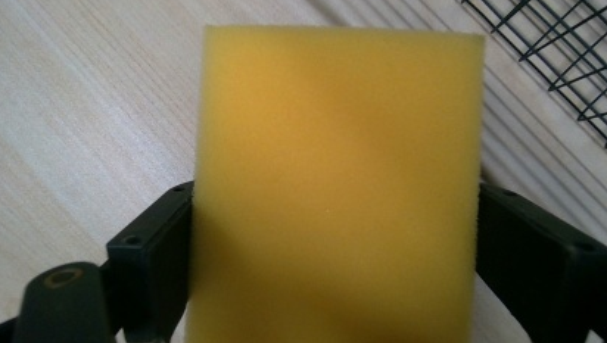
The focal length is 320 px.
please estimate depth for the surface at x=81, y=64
11.2cm
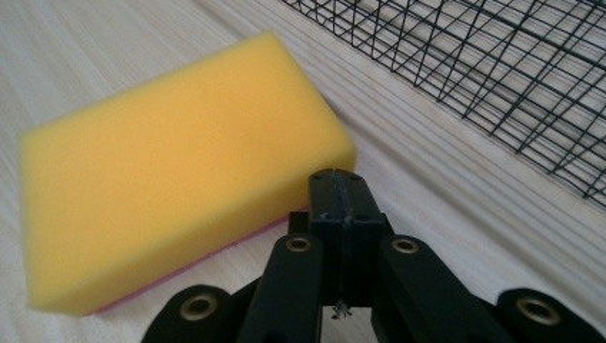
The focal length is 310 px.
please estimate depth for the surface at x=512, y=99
14.0cm
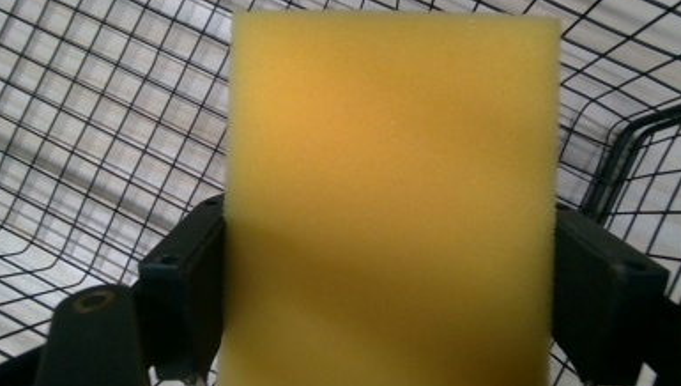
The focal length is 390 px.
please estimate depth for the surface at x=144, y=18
15.5cm
